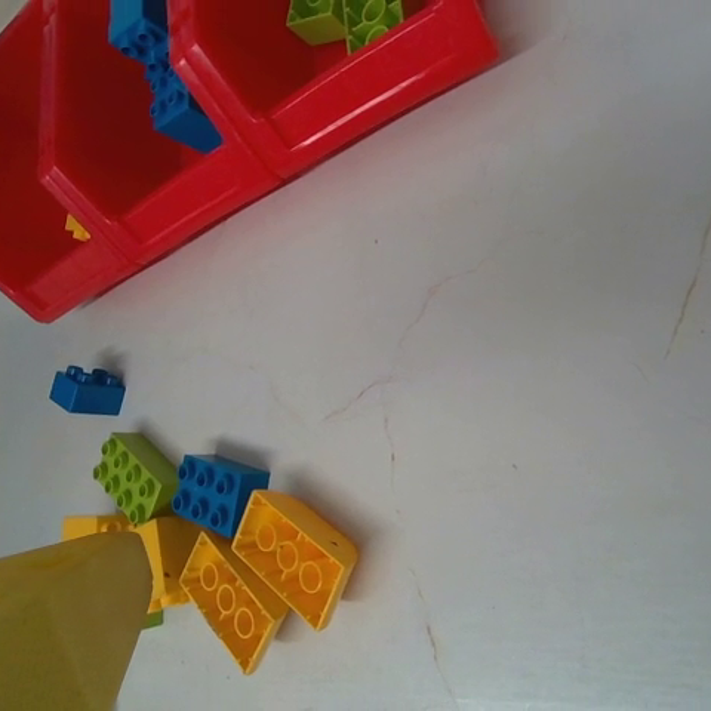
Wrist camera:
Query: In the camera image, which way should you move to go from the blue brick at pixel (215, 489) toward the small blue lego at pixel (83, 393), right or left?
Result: Left.
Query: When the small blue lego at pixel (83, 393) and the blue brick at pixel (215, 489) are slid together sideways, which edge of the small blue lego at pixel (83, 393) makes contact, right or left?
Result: Right.
